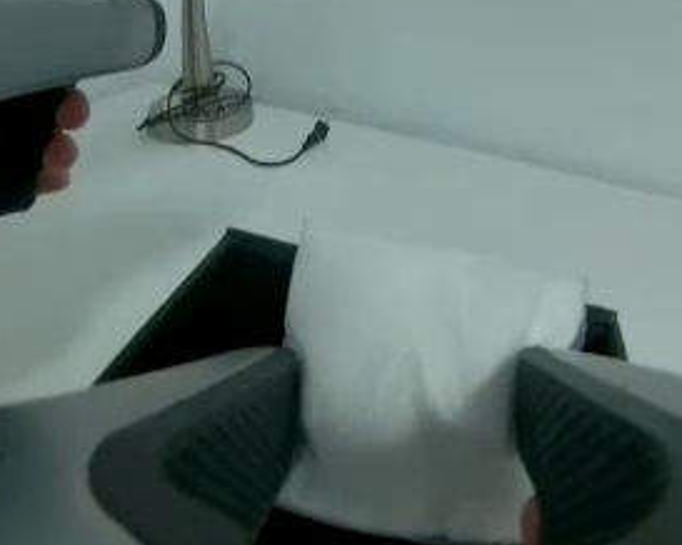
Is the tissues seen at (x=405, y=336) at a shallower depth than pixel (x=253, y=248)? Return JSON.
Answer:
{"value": true}
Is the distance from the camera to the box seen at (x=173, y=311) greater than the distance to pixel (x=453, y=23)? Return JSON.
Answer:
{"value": false}
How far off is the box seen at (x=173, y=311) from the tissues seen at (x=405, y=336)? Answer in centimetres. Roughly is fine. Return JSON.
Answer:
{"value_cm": 12}
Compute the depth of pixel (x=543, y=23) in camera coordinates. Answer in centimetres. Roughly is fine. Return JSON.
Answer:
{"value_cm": 34}
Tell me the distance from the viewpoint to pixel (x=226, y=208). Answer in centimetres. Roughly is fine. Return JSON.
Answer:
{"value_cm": 38}
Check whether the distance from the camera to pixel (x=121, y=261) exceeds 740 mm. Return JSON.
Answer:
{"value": false}
